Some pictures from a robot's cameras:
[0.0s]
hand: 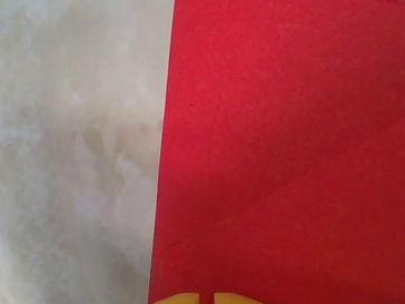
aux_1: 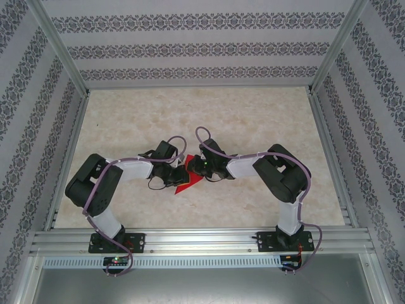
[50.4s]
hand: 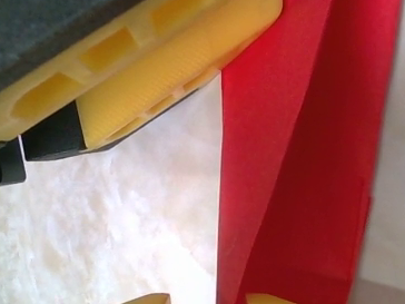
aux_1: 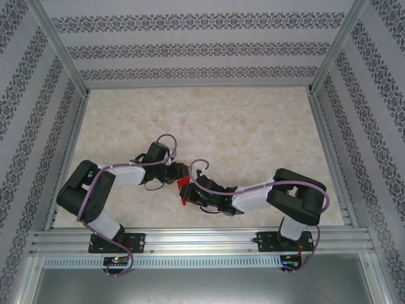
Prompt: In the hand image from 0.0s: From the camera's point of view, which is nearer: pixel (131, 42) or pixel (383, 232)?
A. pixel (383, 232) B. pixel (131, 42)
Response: A

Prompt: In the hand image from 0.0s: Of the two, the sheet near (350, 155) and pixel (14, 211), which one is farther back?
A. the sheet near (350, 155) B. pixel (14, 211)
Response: B

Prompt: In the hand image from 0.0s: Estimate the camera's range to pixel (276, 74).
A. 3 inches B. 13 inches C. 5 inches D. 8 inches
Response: A

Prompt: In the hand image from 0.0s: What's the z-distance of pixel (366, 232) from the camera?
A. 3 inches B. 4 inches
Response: A

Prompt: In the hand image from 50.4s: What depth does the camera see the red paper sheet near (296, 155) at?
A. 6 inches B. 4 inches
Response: B

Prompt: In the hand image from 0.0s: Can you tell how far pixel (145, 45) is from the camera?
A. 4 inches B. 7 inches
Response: A

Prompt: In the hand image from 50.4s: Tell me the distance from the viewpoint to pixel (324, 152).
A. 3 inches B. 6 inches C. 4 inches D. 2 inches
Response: C

